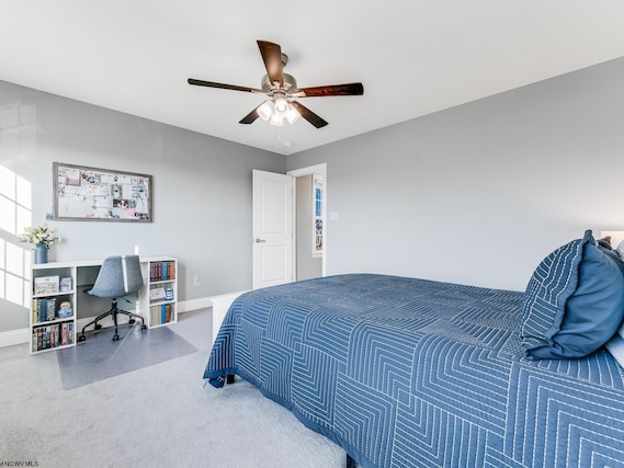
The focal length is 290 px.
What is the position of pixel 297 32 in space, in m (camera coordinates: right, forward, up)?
(-0.09, 1.93, 1.35)

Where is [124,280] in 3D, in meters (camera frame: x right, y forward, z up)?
(-1.87, 2.91, -0.46)

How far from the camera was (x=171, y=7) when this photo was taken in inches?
68.8

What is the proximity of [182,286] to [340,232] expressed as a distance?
7.42ft

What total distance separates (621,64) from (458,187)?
1.43 meters

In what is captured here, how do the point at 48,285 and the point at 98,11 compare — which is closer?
the point at 98,11

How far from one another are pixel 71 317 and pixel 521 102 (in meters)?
4.64

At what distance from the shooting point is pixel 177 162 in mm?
3749

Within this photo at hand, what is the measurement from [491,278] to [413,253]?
83 cm

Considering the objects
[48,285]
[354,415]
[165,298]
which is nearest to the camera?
[354,415]

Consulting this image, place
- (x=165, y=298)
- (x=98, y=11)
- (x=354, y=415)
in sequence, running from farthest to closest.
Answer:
(x=165, y=298) > (x=98, y=11) > (x=354, y=415)

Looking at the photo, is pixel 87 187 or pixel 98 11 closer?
pixel 98 11

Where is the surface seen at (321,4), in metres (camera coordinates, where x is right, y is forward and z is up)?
(0.06, 1.70, 1.36)

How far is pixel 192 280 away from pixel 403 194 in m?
2.97

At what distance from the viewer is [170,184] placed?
3.70 metres

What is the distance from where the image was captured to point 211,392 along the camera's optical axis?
1.93 m

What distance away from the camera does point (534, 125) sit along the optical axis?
8.24 feet

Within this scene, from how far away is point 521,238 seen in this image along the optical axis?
2569 millimetres

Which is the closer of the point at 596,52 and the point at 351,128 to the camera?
the point at 596,52

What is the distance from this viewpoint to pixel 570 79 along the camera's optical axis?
7.62ft

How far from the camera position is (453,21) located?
1807mm

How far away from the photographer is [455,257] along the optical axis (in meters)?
3.00

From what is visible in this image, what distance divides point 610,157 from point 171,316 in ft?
14.6
